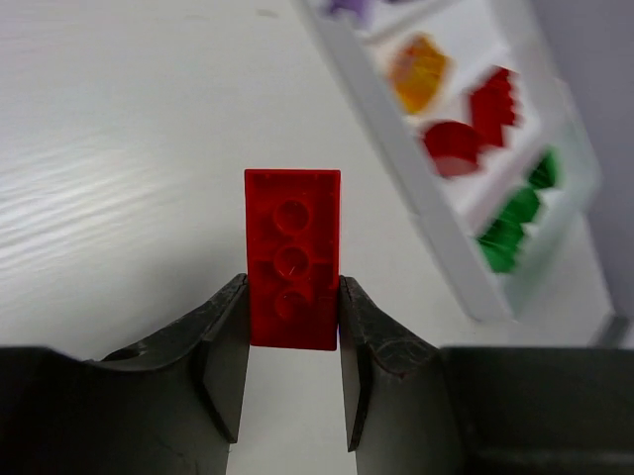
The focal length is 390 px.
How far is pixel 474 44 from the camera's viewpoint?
41.9 cm

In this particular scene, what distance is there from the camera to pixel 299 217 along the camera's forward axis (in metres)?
0.126

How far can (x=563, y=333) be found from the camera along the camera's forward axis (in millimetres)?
484

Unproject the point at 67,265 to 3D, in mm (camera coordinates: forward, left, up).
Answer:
(201, 126, -13)

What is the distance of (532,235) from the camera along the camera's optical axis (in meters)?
0.452

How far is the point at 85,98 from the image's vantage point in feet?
0.692

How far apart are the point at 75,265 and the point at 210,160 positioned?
0.324 ft

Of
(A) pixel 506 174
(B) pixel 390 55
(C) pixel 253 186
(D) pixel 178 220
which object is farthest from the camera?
(A) pixel 506 174

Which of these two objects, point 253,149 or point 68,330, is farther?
point 253,149

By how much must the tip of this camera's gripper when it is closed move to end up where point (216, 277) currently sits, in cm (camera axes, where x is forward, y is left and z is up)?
(9.5, 5.3, -0.6)

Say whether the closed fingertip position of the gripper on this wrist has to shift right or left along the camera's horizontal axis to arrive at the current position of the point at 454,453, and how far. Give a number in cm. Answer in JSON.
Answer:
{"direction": "right", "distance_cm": 1.9}

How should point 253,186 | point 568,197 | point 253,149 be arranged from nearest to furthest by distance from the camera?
point 253,186, point 253,149, point 568,197

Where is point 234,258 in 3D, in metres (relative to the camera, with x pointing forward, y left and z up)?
(0.252, 0.049, -0.011)

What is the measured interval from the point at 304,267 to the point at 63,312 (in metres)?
0.146

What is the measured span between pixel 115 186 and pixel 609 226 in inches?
25.80

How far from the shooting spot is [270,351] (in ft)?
0.857

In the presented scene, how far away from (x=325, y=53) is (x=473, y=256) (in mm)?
206

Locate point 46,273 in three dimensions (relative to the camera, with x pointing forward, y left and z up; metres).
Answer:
(0.195, 0.134, -0.016)

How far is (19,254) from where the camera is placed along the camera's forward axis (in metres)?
0.190

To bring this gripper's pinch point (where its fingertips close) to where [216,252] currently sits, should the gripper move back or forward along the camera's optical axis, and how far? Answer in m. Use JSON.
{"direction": "forward", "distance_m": 0.096}

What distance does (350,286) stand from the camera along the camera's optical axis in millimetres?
129

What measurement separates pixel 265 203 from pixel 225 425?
6.6 cm

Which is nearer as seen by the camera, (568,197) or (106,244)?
(106,244)

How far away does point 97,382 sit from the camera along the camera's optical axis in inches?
1.75

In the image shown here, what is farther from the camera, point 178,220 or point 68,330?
point 178,220

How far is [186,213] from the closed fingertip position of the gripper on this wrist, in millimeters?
117

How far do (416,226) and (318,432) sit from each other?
190mm
